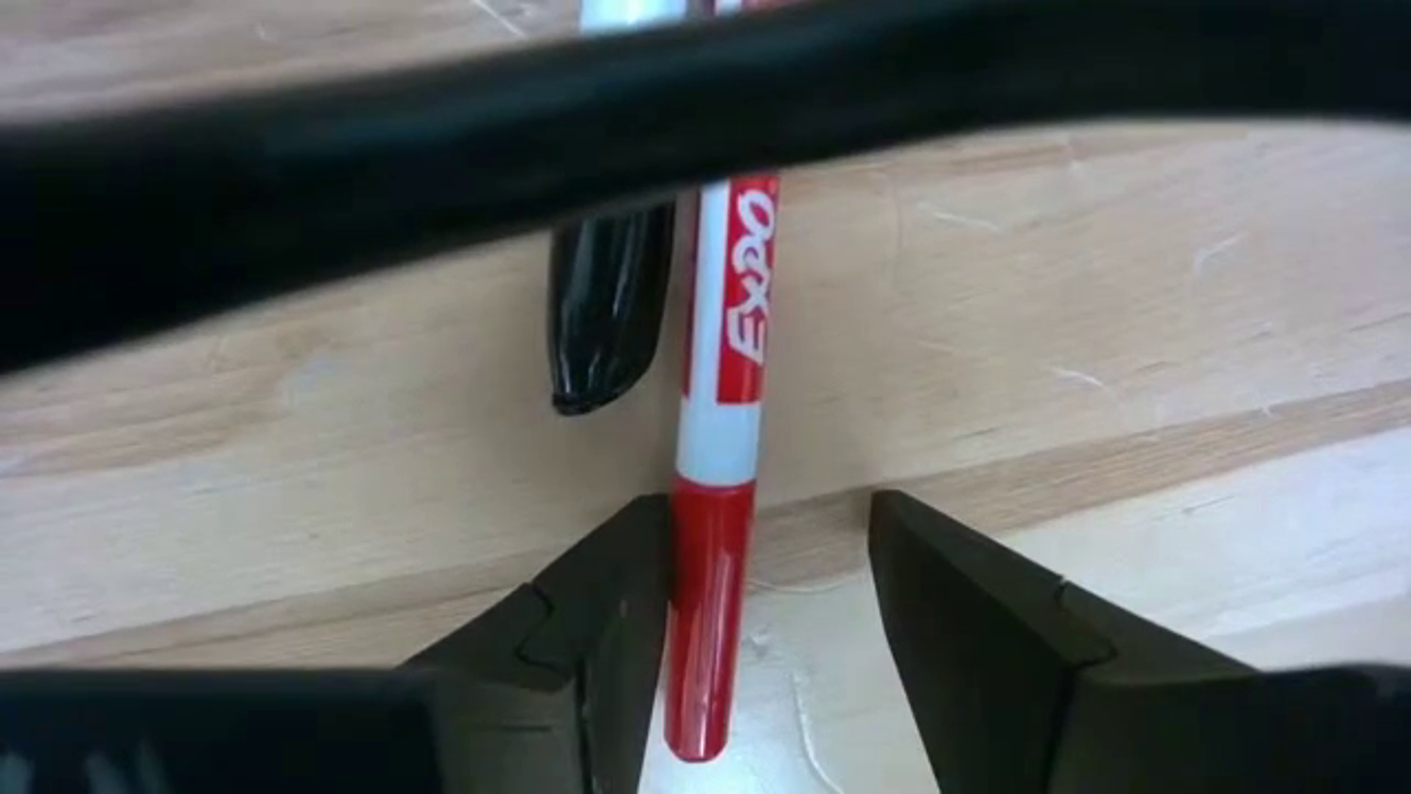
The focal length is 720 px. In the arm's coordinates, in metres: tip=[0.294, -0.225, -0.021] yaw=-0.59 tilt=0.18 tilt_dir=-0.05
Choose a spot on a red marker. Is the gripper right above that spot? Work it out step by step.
Red marker: pixel (722, 398)
Where the gripper would land: (776, 528)
Gap right in the picture ≈ -0.011 m
Gap up in the picture ≈ 0.024 m
Picture right, in the arm's axes = (cos(yaw), sin(yaw)) = (cos(-0.59), sin(-0.59)) = (0.831, -0.556)
Picture up, in the arm's axes = (-sin(yaw), cos(yaw)) = (0.556, 0.831)
Move = gap right × picture right + gap up × picture up = -0.011 × (0.831, -0.556) + 0.024 × (0.556, 0.831) = (0.004, 0.026) m
Target = tip + move = (0.294, -0.225) + (0.004, 0.026) = (0.298, -0.199) m
Length of the move = √(0.004² + 0.026²) = 0.026 m
Lined up (within 0.02 m)? 0.026 ≥ 0.02, so no
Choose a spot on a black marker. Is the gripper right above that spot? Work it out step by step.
Black marker: pixel (607, 309)
Where the gripper would land: (776, 528)
Gap right in the picture ≈ -0.025 m
Gap up in the picture ≈ 0.035 m
Picture right, in the arm's axes = (cos(yaw), sin(yaw)) = (cos(-0.59), sin(-0.59)) = (0.831, -0.556)
Picture up, in the arm's axes = (-sin(yaw), cos(yaw)) = (0.556, 0.831)
Move = gap right × picture right + gap up × picture up = -0.025 × (0.831, -0.556) + 0.035 × (0.556, 0.831) = (-0.001, 0.043) m
Target = tip + move = (0.294, -0.225) + (-0.001, 0.043) = (0.293, -0.182) m
Length of the move = √((-0.001)² + 0.043²) = 0.043 m
Lined up (within 0.02 m)? 0.043 ≥ 0.02, so no
